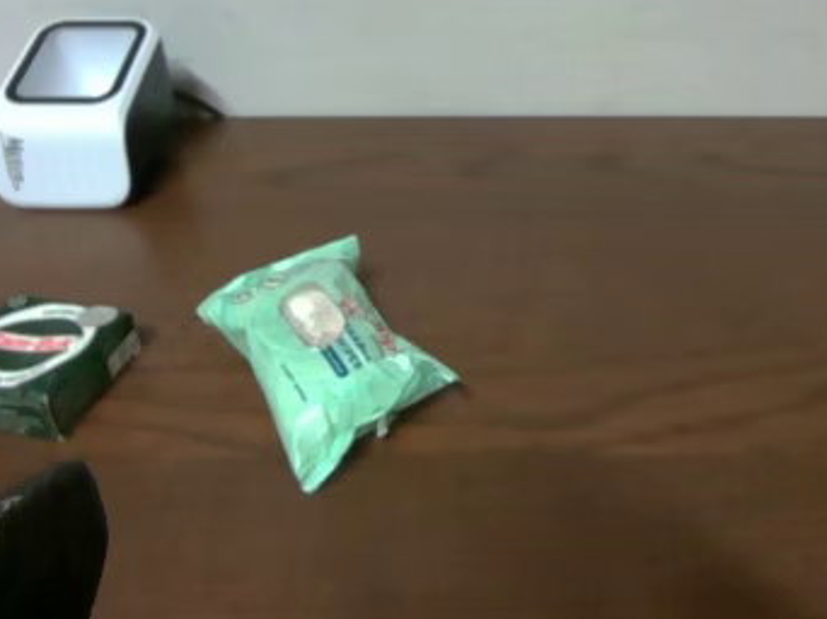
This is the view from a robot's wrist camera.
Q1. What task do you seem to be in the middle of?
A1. It looks like you may be about to pick up or move one of the items on the table, though nothing is visibly held yet.

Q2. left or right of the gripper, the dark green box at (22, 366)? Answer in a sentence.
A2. Relative to the end effector, the dark green box at (22, 366) falls on the left.

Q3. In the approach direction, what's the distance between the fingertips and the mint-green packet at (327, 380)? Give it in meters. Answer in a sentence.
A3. For the fingertips to be even with the mint-green packet at (327, 380), the arm must advance 0.187 meters.

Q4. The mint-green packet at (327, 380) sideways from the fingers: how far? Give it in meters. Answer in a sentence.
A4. Laterally, the mint-green packet at (327, 380) lies away from the gripper tips by 0.062 meters left.

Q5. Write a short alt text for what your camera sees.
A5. A mint-green packet, a dark green box and a white-and-black device sit on a brown wooden surface against a pale wall.

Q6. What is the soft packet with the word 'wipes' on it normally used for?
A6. It holds moist wipes that are used for cleaning things such as hands or surfaces.

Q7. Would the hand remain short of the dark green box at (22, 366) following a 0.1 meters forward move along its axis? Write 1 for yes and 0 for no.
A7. 1

